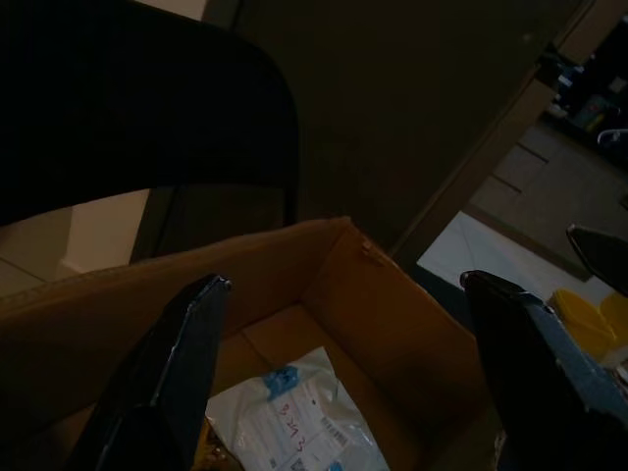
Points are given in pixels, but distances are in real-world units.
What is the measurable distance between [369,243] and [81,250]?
2.174 ft

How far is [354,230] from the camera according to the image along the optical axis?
1.754 ft

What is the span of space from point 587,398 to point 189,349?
0.231 feet

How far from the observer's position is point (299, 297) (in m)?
0.578

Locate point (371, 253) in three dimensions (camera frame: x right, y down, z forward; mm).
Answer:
(68, 24, 516)

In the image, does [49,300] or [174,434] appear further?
[49,300]

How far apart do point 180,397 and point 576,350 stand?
0.072 m

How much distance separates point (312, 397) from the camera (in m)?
0.439

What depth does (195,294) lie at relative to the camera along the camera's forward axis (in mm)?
91

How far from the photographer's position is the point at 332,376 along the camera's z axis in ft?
1.514

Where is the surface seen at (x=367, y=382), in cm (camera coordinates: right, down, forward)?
(6.5, 19.4, 52.6)

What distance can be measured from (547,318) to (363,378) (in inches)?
18.95

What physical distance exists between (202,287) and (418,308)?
430 millimetres

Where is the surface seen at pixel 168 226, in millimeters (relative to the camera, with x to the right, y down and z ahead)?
(-340, -20, 904)

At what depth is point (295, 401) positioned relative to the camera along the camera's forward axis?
42.3cm

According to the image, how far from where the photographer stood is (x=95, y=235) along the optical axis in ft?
2.726

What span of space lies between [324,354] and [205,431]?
15.9cm

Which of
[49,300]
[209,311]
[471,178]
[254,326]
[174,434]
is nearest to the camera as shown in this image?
[174,434]

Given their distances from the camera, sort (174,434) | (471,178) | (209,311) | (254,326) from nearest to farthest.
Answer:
1. (174,434)
2. (209,311)
3. (254,326)
4. (471,178)

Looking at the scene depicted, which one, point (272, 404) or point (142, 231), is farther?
point (142, 231)

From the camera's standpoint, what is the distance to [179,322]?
0.263 ft

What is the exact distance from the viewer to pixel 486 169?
76.9 cm
